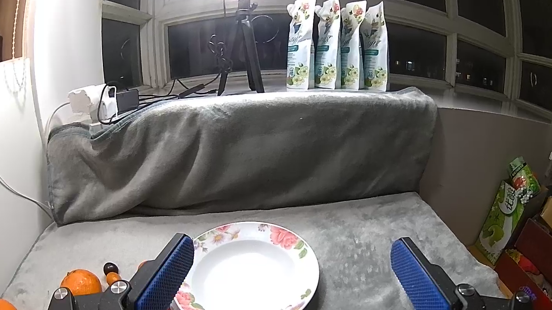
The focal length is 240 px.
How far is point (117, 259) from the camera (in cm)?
28.4
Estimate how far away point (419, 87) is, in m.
1.130
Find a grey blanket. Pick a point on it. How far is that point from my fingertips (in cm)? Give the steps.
Where the fingertips would meet: at (292, 235), depth ≈ 12.9 cm
Grey blanket: at (231, 146), depth ≈ 36.5 cm
Ahead = object depth − fingertip depth = 36.5 − 12.9 = 23.6 cm
Right of the fingertips ≈ -9.5 cm
Down from the fingertips ≈ -7.3 cm
Total distance = √(ahead² + right² + down²) = √(23.6² + (-9.5)² + (-7.3)²) = 26.5 cm
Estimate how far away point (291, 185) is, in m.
0.417
